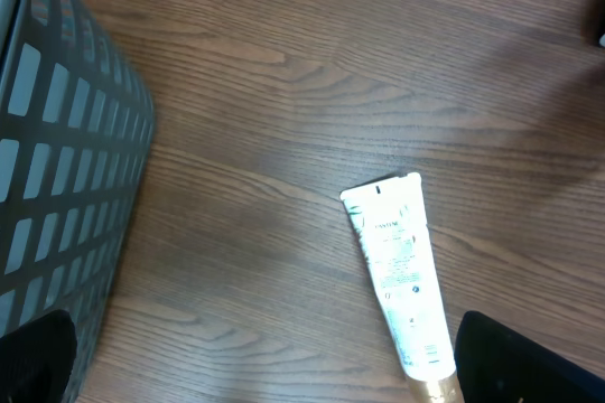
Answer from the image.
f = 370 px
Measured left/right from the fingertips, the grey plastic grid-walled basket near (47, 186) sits 10.3 cm left.
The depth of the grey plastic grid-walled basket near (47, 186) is 17.8 cm.
